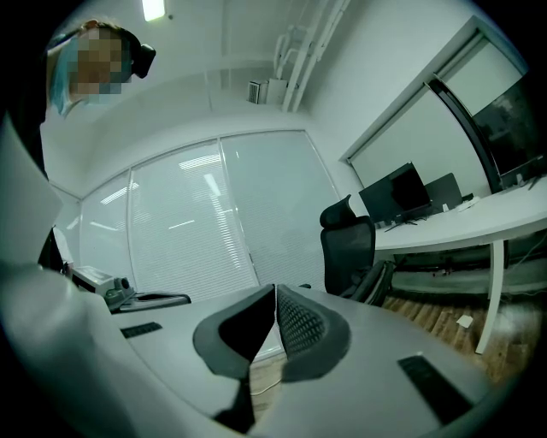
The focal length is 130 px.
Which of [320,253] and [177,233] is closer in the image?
[177,233]

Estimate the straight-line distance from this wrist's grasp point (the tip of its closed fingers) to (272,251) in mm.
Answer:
1138

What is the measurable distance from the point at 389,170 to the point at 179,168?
244.2cm

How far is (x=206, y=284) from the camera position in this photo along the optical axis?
102.4cm

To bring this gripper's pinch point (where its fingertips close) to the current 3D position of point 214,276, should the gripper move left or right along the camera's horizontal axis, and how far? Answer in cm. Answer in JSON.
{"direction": "left", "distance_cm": 53.9}

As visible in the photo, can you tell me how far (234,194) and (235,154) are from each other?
0.53 meters

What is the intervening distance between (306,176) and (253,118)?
3.928 ft

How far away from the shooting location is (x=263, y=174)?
1409 millimetres

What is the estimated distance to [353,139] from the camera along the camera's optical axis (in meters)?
1.34

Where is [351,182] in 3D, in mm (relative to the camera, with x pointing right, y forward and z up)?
(1090, 1627, 510)

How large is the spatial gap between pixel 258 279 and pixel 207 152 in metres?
1.52

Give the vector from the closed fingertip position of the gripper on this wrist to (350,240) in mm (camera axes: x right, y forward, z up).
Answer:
(474, 609, -81)

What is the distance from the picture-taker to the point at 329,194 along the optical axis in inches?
59.56

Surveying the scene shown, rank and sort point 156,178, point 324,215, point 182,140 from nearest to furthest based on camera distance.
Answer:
1. point 324,215
2. point 156,178
3. point 182,140

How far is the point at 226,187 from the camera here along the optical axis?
4.225 feet

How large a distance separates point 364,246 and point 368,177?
4.486 feet

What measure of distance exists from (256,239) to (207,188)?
2.441 ft

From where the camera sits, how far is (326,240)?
38.76 inches

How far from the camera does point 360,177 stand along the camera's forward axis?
1596 mm

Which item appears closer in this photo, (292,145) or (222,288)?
(222,288)

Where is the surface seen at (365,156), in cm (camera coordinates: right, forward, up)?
(121.2, 141.5, 82.4)

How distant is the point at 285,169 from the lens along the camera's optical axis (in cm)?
147.6

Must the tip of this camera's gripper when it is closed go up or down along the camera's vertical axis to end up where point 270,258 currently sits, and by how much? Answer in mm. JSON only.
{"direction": "down", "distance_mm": 325}

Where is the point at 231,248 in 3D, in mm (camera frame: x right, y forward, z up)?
(-399, 1150, -275)

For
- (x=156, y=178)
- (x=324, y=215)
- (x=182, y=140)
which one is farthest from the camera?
(x=182, y=140)

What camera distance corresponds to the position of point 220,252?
112.2cm

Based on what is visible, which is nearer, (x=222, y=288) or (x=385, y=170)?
(x=222, y=288)
